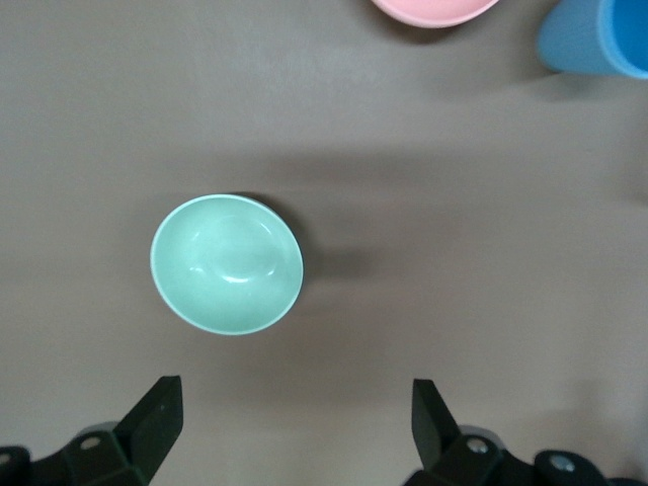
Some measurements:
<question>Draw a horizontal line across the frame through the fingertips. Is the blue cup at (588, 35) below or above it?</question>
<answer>above</answer>
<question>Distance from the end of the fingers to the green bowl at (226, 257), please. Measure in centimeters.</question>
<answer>24.7 centimeters</answer>
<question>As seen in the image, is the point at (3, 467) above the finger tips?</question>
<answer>no</answer>
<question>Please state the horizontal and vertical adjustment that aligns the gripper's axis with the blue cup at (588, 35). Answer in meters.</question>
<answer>right 0.188 meters / up 0.187 meters</answer>
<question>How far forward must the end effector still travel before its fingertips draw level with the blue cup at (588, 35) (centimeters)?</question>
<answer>11.7 centimeters</answer>
